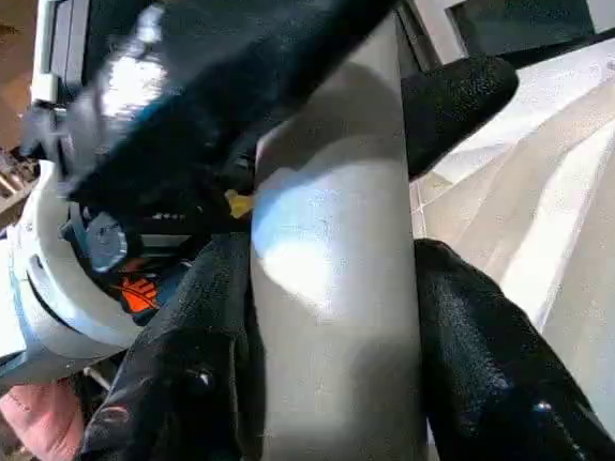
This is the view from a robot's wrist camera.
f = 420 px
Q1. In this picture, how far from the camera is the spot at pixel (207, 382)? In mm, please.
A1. 70 mm

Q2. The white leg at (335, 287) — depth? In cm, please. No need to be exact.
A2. 9 cm

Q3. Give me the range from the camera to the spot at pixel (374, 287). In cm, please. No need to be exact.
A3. 9 cm

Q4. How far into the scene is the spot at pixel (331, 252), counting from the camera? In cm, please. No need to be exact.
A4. 9 cm

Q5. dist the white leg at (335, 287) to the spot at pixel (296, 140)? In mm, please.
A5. 36 mm

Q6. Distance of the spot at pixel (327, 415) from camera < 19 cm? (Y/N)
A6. Y

